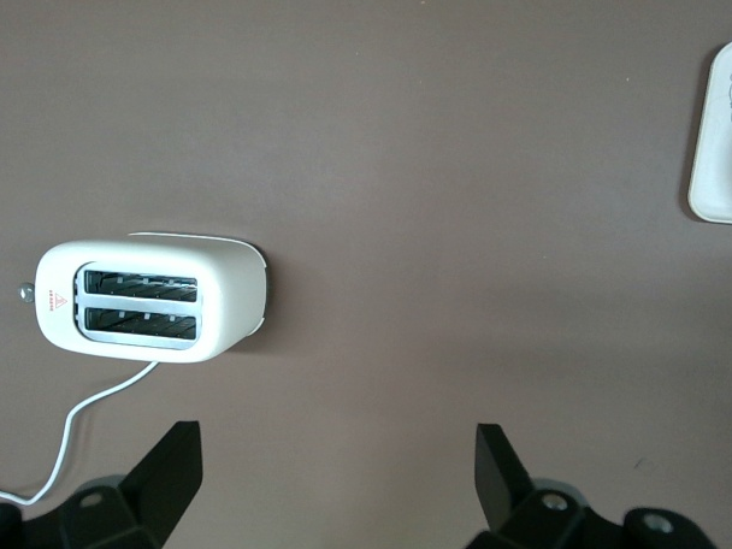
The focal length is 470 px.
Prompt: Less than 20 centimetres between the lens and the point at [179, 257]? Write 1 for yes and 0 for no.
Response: 0

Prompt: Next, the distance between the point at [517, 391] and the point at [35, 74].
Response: 80 centimetres

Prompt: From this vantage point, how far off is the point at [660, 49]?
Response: 58 centimetres

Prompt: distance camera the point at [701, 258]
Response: 60 centimetres

